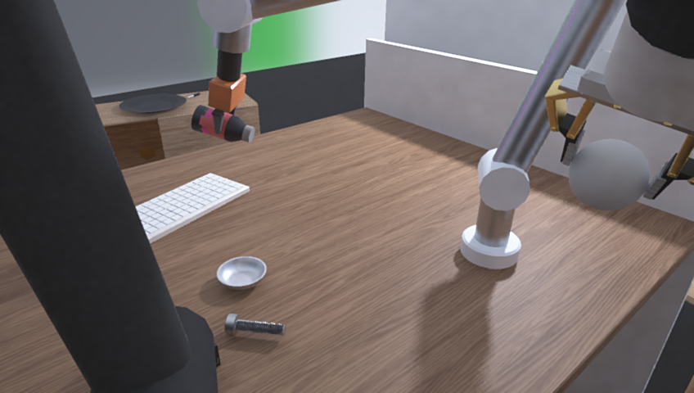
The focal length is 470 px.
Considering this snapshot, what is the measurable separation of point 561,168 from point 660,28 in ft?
3.290

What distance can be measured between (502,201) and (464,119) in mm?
632

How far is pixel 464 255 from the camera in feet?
2.804

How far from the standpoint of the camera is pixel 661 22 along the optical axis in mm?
240

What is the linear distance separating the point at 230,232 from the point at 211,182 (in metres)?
0.209

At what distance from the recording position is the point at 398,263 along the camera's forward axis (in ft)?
2.767

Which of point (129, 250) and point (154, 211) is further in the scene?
point (154, 211)

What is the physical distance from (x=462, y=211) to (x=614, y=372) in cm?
66.1

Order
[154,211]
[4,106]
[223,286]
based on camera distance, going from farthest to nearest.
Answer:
[154,211], [223,286], [4,106]

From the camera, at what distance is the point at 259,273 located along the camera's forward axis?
2.628 ft

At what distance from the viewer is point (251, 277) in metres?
0.796

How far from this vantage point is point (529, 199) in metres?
1.063

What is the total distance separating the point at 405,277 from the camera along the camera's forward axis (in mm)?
808

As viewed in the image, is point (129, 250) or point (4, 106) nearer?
point (4, 106)

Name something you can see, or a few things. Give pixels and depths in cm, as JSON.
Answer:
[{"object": "bottle", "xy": [228, 126], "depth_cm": 84.4}, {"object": "ball", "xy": [609, 174], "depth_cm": 40.7}, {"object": "bowl", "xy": [241, 273], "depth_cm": 80.7}, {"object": "bolt", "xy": [251, 327], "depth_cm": 67.1}]

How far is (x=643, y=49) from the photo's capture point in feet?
0.868

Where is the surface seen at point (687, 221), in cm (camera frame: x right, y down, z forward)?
(71.7, 5.2, 98.3)

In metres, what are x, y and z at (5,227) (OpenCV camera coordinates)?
(-0.194, 0.017, 0.265)
